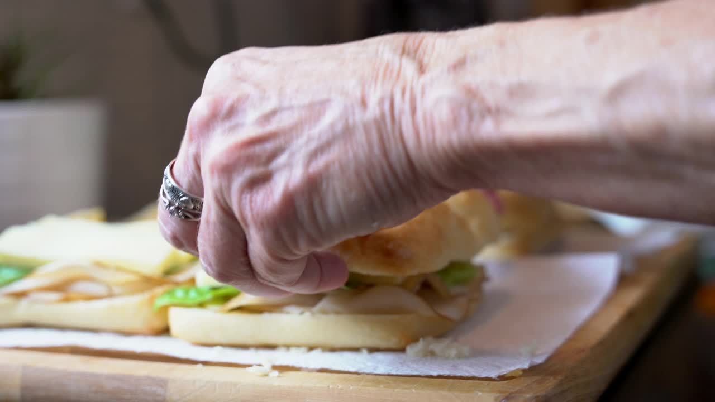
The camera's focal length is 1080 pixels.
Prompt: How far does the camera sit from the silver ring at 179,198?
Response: The camera is 14 inches from the silver ring at 179,198.

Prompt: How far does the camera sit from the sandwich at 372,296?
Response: The camera is 16 inches from the sandwich at 372,296.

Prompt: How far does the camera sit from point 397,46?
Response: The camera is 13 inches from point 397,46.

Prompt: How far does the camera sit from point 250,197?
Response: The camera is 13 inches from point 250,197.

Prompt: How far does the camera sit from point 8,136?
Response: The camera is 21 inches from point 8,136.

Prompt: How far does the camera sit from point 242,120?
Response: The camera is 13 inches from point 242,120.

